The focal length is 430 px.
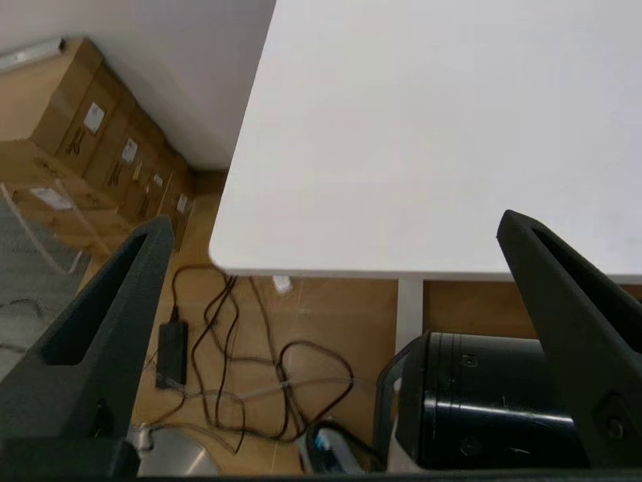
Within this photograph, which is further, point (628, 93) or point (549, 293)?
point (628, 93)

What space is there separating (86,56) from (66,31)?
2.84 inches

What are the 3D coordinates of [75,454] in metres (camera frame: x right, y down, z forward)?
(-0.033, 0.029, 0.056)

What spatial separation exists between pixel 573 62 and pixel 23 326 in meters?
1.759

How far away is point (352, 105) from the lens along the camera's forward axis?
0.473 metres

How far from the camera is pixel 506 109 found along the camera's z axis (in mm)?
416

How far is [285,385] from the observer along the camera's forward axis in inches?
42.91

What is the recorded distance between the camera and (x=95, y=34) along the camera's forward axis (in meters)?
1.021

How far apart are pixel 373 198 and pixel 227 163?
113.7cm

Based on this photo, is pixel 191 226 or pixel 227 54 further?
pixel 191 226

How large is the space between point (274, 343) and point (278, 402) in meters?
0.153

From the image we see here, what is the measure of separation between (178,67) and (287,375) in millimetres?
807

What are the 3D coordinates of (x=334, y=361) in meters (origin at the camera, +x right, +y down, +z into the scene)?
(0.032, 0.303, 1.085)

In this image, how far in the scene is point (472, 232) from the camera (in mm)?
368

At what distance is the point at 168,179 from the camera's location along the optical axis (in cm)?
137.4

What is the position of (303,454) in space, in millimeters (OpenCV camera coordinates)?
(-41, 483, 964)

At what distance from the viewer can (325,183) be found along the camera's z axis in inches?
17.09

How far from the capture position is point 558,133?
1.274 feet

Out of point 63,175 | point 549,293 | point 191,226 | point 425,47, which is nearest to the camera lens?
point 549,293

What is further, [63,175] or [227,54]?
[63,175]

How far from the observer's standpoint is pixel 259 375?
1120 millimetres

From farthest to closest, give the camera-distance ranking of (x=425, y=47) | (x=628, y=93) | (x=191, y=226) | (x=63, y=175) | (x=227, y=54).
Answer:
1. (x=191, y=226)
2. (x=63, y=175)
3. (x=227, y=54)
4. (x=425, y=47)
5. (x=628, y=93)

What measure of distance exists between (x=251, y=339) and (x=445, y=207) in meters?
0.897
